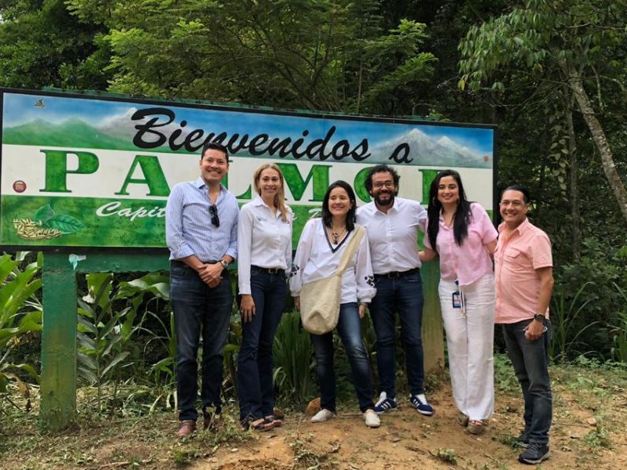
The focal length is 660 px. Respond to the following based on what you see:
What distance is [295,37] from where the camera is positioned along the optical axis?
20.4 ft

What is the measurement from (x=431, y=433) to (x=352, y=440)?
0.54m

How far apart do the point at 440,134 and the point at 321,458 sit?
2769 millimetres

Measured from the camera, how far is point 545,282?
3.48m

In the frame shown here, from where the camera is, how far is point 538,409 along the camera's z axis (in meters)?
3.60

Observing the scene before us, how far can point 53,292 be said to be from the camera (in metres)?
4.14

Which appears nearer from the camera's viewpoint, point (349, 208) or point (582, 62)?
point (349, 208)

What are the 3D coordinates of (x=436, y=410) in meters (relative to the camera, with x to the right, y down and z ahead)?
(0.83, 1.20, 4.44)

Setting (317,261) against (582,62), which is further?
(582,62)

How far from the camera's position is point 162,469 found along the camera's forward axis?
3399 millimetres

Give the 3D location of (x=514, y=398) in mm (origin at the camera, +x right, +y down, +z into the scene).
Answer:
(1494, 1214, 4831)

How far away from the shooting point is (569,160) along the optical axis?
722 centimetres

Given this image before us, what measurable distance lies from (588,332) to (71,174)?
210 inches

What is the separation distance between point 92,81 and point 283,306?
877 centimetres

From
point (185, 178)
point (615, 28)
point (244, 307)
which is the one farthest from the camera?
point (615, 28)

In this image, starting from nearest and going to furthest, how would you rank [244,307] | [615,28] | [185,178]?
1. [244,307]
2. [185,178]
3. [615,28]

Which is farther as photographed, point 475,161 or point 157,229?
point 475,161

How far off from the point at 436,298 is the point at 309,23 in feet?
9.06

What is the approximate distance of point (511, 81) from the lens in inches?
301

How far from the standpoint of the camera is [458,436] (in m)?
3.96

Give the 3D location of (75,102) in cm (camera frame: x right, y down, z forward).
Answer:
(-149, -83, 417)

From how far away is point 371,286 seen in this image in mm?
4026

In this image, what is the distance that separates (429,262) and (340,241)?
1406mm
